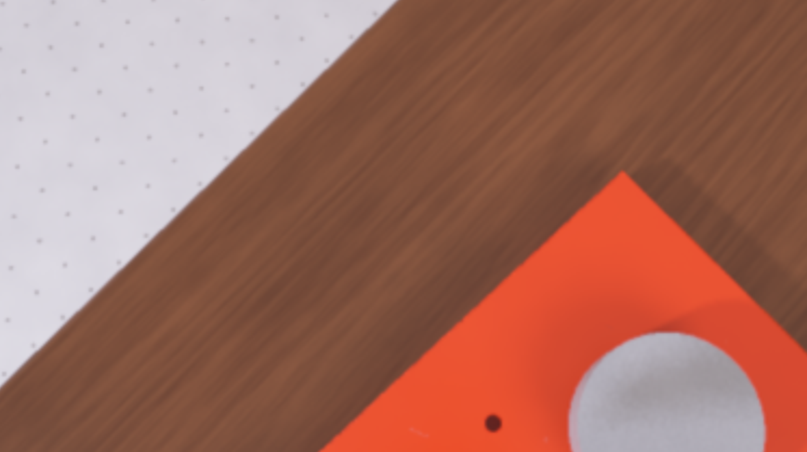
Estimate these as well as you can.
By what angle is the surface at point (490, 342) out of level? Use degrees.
0 degrees
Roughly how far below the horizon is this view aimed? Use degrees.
75 degrees
